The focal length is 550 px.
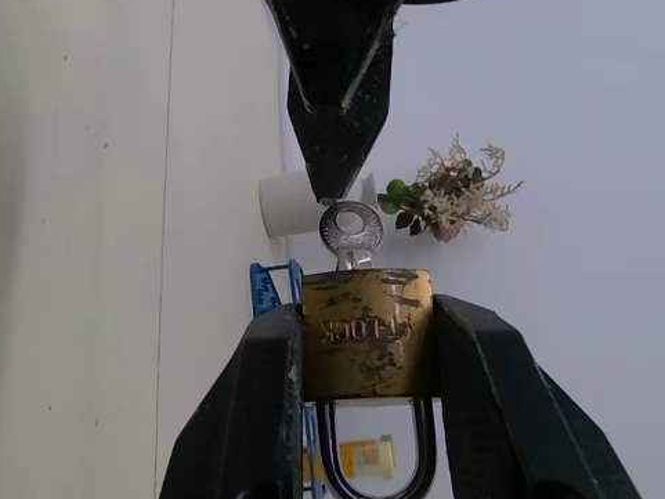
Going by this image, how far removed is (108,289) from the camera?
280mm

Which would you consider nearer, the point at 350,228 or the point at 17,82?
the point at 350,228

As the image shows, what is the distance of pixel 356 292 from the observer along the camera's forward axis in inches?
3.79

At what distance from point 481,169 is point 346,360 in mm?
671

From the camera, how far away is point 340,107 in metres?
0.096

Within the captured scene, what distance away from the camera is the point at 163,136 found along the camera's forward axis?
383 millimetres

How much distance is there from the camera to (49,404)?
8.65 inches

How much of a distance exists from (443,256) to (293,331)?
675mm

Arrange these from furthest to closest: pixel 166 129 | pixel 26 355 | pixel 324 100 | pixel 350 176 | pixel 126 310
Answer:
pixel 166 129, pixel 126 310, pixel 26 355, pixel 350 176, pixel 324 100

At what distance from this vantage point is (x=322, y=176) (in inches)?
5.08

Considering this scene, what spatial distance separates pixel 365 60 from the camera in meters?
0.092

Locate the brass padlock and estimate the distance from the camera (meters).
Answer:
[365,332], 0.095 meters

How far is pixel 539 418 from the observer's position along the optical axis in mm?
66

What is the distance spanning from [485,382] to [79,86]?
0.902ft

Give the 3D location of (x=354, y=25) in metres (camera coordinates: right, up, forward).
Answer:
(0.003, 0.036, 0.089)

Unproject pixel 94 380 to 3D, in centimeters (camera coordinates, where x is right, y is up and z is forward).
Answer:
(-11.4, -6.3, 25.5)

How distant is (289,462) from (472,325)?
3.5cm

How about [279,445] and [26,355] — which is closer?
[279,445]
